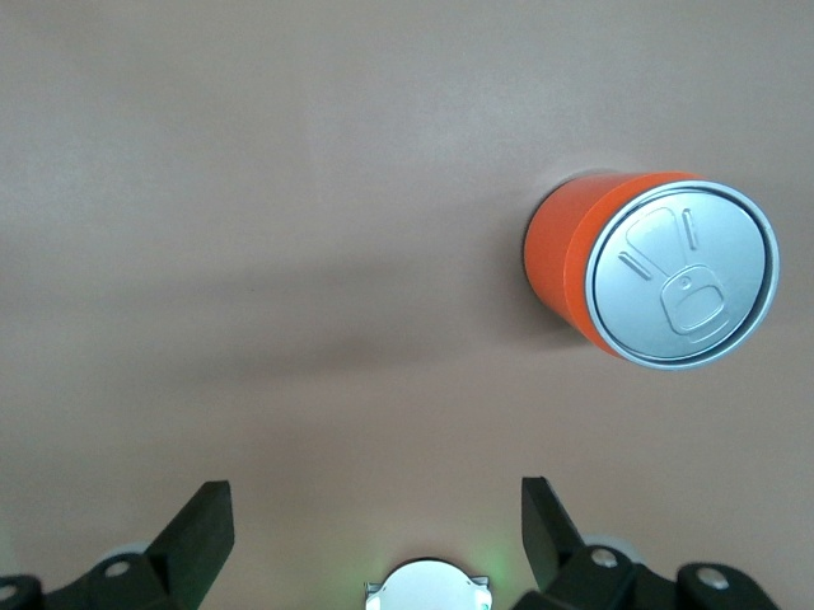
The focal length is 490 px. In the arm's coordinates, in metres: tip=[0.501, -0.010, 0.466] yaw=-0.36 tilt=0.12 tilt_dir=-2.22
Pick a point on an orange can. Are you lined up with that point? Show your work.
Orange can: pixel (656, 263)
Spot straight below the gripper: (410, 268)
Error right in the image ≈ 0.216 m
Error up in the image ≈ 0.033 m
Image right, in the arm's axes = (cos(yaw), sin(yaw)) = (cos(-0.36), sin(-0.36)) = (0.936, -0.352)
Image up, in the arm's axes = (-sin(yaw), cos(yaw)) = (0.352, 0.936)
Move = error right × image right + error up × image up = 0.216 × (0.936, -0.352) + 0.033 × (0.352, 0.936) = (0.214, -0.045) m
New position = tip + move = (0.501, -0.010) + (0.214, -0.045) = (0.715, -0.055) m
Length of the move = √(0.214² + (-0.045)²) = 0.219 m
Lined up (within 0.02 m)? 0.219 ≥ 0.02, so no
